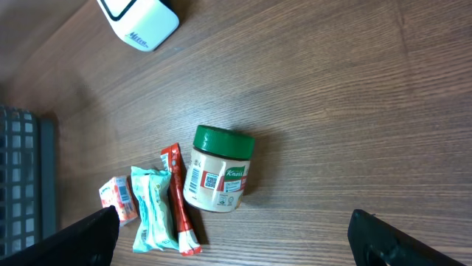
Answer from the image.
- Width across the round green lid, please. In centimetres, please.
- About 2.6 centimeters.
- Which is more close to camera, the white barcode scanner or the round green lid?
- The round green lid is closer to the camera.
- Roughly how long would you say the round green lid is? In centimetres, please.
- Around 6.3 centimeters, longest side.
